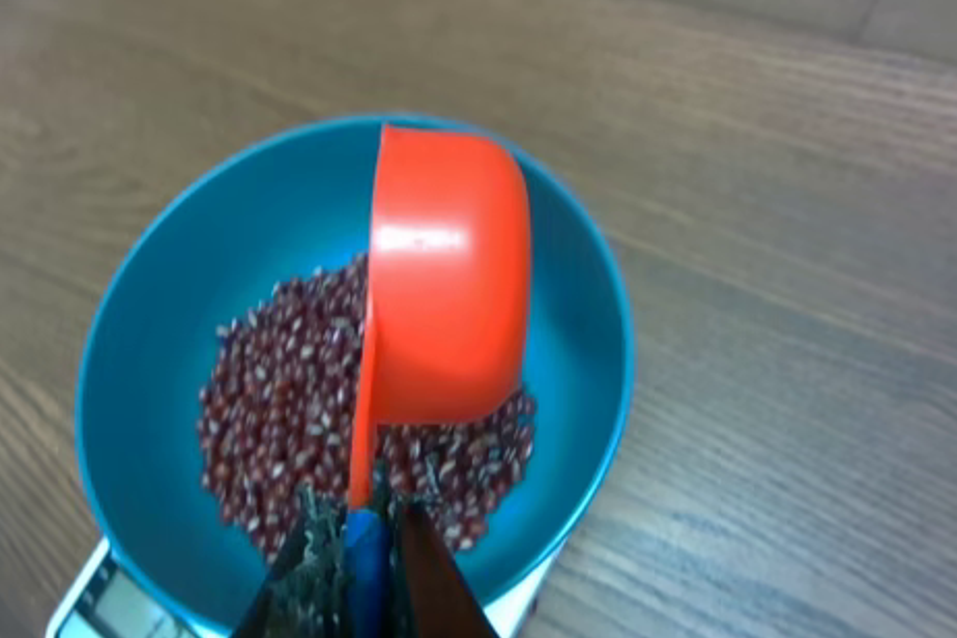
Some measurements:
> How far is the blue bowl near (x=268, y=220) displaced sideways from the gripper fingers?
A. left 4.6 cm B. right 4.6 cm
A. left 4.6 cm
> What depth does the camera see the blue bowl near (x=268, y=220) at?
A. 11.9 cm B. 25.9 cm
B. 25.9 cm
